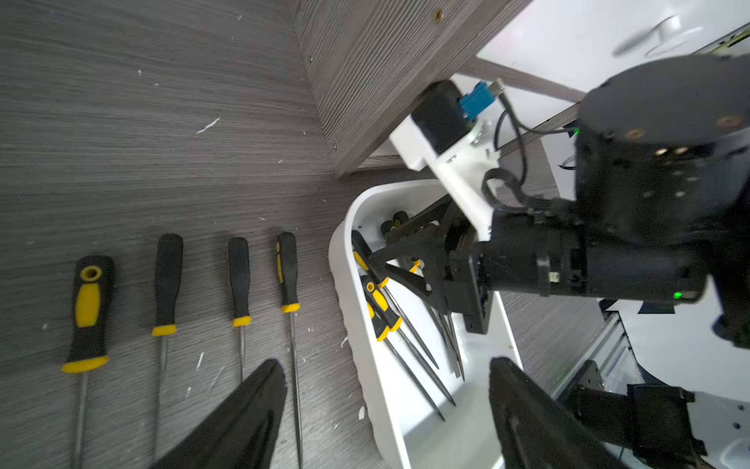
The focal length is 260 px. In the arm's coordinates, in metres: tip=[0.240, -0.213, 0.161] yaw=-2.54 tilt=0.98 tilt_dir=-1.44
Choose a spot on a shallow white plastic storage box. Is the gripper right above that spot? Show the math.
Shallow white plastic storage box: pixel (418, 442)
Where the gripper would land: (279, 351)
Gap right in the image ≈ 0.135 m
Gap up in the image ≈ -0.078 m
Image right, in the arm's axes = (cos(yaw), sin(yaw)) = (cos(-2.54), sin(-2.54)) = (-0.824, -0.566)
Image up, in the arm's axes = (-sin(yaw), cos(yaw)) = (0.566, -0.824)
Move = gap right · image right + gap up · image up = 0.135 · (-0.824, -0.566) + (-0.078) · (0.566, -0.824) = (-0.155, -0.012) m
New position = tip + move = (0.240, -0.213) + (-0.155, -0.012) = (0.085, -0.225) m
Length of the move = √((-0.155)² + (-0.012)²) = 0.155 m
Lined up (within 0.02 m)? 0.155 ≥ 0.02, so no
